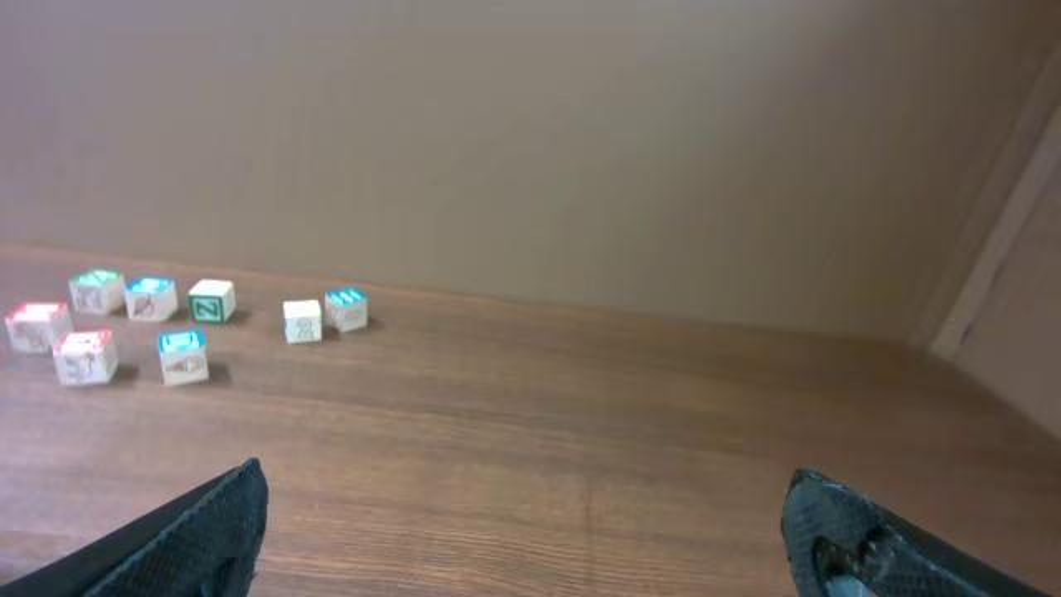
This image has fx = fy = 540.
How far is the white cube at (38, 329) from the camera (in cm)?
45.0
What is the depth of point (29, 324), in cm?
42.2
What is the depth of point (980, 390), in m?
0.591
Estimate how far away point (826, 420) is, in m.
0.494
